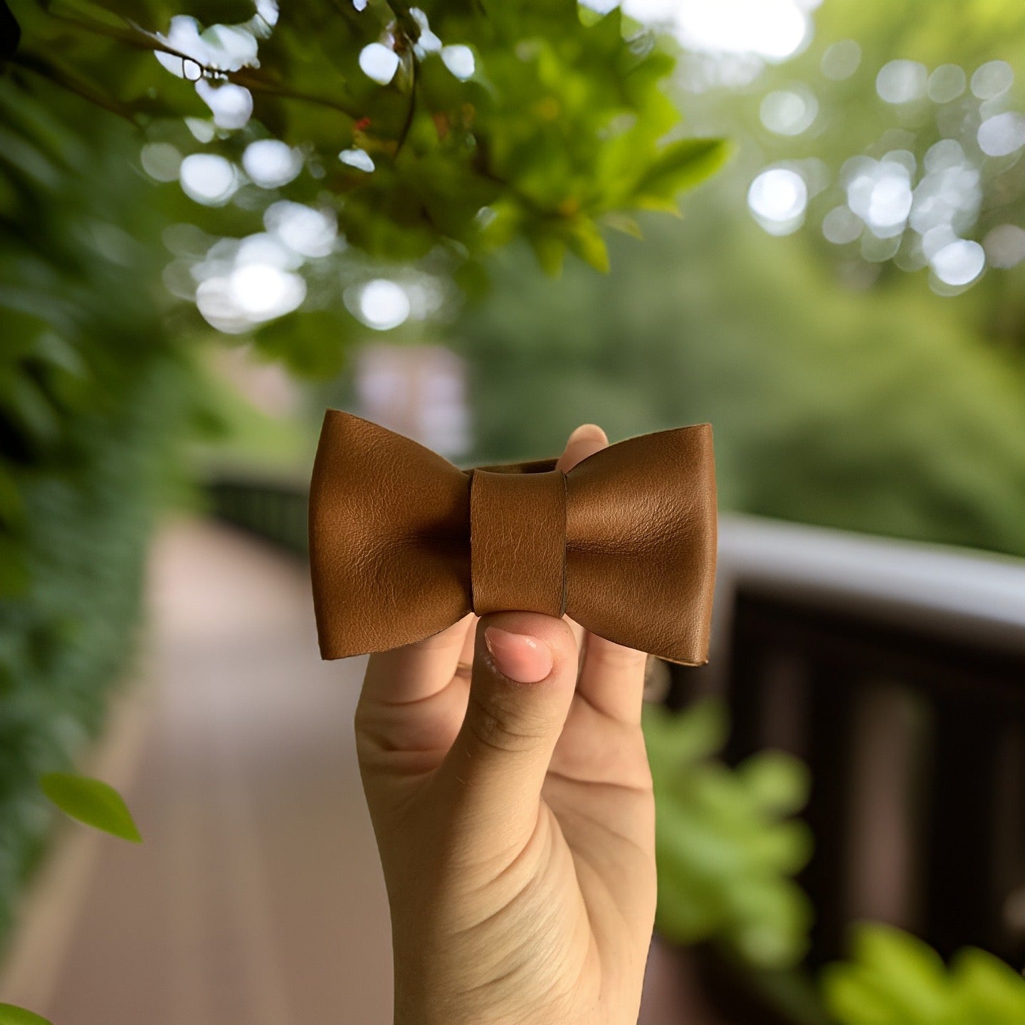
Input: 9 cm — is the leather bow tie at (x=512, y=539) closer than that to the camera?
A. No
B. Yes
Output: A.
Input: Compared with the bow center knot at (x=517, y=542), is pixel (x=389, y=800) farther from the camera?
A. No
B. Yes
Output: B.
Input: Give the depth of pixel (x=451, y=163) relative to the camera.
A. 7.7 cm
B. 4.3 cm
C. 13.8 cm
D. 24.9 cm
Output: D.
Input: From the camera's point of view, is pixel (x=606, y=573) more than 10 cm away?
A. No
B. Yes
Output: B.
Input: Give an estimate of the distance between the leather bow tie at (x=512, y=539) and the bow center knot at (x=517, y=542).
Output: 0.1 cm
